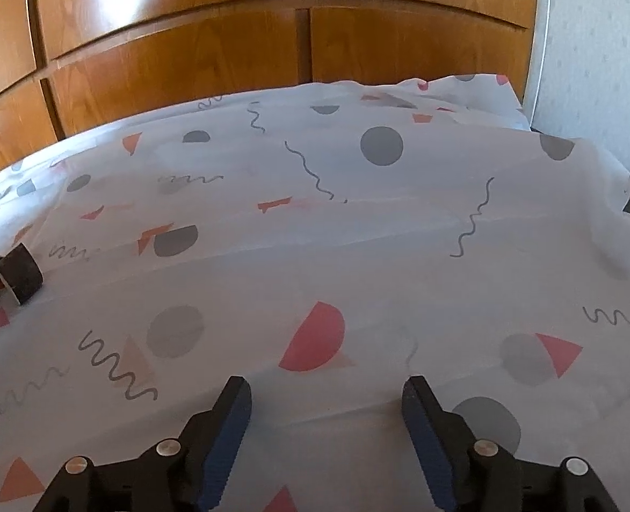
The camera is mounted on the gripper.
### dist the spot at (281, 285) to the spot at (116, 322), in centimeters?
Around 9.2 centimetres

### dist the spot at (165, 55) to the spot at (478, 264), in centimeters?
Around 45.2 centimetres

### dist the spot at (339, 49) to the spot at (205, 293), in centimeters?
Around 40.1 centimetres

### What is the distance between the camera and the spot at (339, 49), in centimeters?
Around 39.9 centimetres

